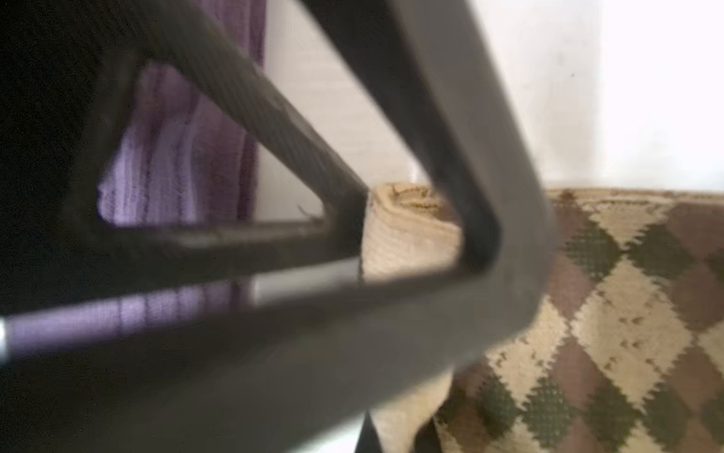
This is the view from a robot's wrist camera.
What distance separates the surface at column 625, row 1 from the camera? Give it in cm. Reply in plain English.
Roughly 8.0 cm.
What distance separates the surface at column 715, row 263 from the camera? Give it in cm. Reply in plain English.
Roughly 7.6 cm.
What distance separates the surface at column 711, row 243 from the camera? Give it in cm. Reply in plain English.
Roughly 7.6 cm.
